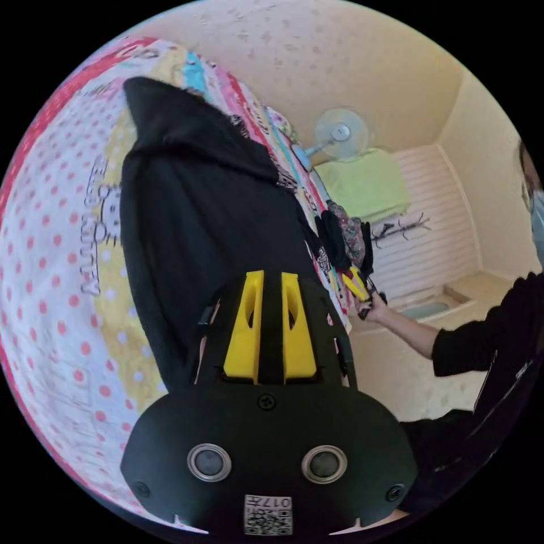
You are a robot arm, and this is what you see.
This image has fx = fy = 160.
What is the distance between the camera and the point at (159,253)? In cm, please. 11.1 centimeters
Is the point at (381,222) less than 400 centimeters from the camera? Yes
What's the distance from my viewpoint to the point at (226,167)? In cm, please. 22.4 centimeters
I need to know if the point at (373,192) is closer than 300 centimeters to the camera. Yes
Tell me the distance from the viewpoint to the point at (173,158). In cm, please. 13.4 centimeters
